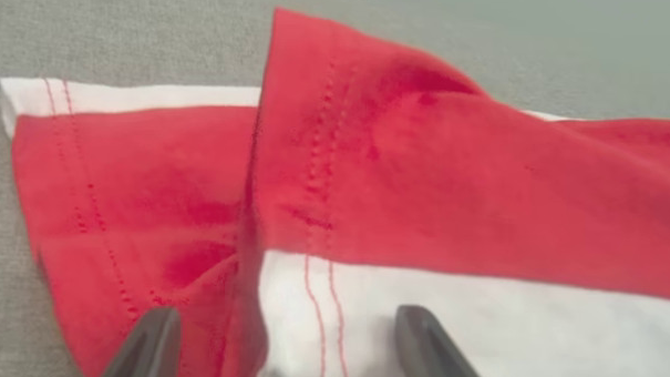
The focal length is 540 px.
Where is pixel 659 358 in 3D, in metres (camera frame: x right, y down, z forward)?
(0.074, 0.038, 0.121)

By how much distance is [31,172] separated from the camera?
0.138 m

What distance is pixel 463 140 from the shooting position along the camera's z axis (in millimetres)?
122

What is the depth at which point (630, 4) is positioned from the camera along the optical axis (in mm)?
773

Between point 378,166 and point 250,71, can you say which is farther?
point 250,71

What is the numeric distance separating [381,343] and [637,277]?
65 mm

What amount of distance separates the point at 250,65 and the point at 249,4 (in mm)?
53

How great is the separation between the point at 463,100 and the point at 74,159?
99 millimetres

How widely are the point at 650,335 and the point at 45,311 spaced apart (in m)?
0.140

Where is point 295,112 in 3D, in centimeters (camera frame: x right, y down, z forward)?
(-0.8, -1.5, 11.3)

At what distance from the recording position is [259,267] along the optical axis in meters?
0.102

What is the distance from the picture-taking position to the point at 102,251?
126mm

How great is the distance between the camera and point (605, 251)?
0.411 ft

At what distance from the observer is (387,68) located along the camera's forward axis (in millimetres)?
120

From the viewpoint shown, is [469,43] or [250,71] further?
[469,43]

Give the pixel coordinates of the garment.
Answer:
(297, 327)

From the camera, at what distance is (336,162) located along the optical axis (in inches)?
4.55

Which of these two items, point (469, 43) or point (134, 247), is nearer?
point (134, 247)
